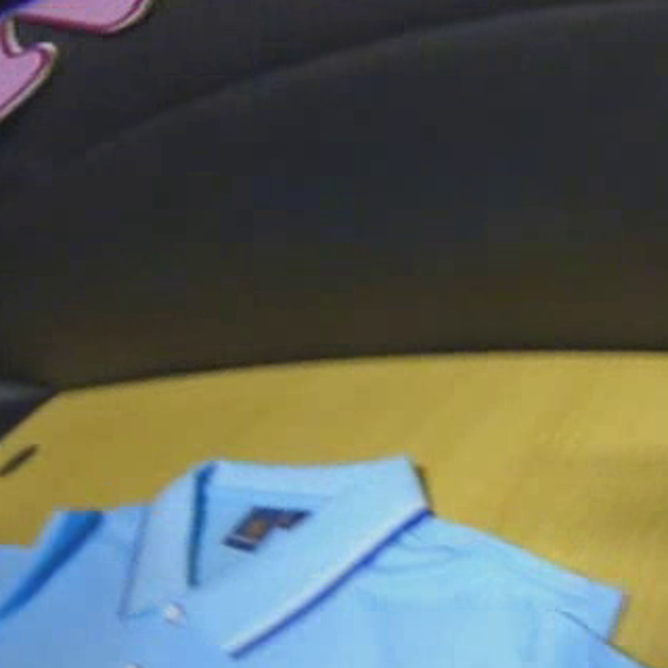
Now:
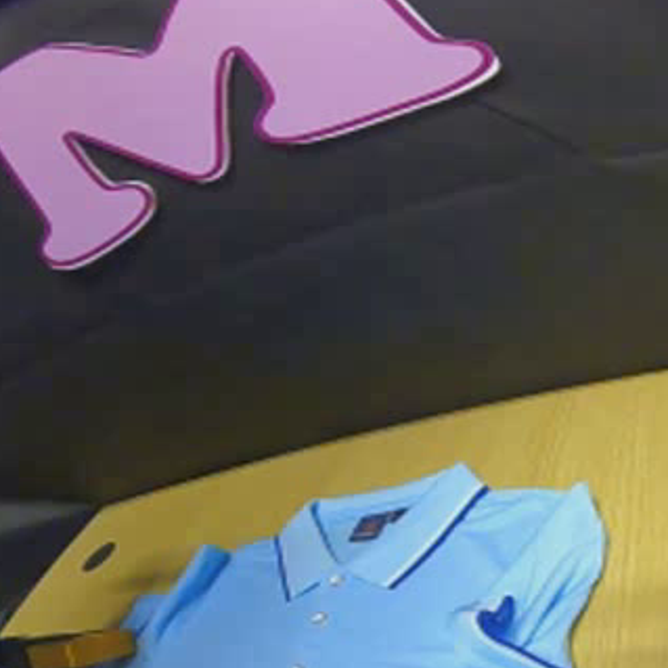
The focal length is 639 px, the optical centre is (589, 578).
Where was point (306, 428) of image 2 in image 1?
[243, 341]
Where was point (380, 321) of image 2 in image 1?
[331, 210]
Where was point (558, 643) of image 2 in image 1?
out of view
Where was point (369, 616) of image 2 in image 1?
out of view
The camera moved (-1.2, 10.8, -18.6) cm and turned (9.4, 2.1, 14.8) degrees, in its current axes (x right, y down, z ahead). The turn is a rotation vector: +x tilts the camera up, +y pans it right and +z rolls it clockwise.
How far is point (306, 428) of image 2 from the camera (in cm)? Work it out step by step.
Match in image 1: (243, 341)
Lens distortion: too large to triangulate
Depth ≈ 56.0 cm
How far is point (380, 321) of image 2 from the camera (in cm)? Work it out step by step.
Match in image 1: (331, 210)
Lens distortion: too large to triangulate
Depth ≈ 44.6 cm
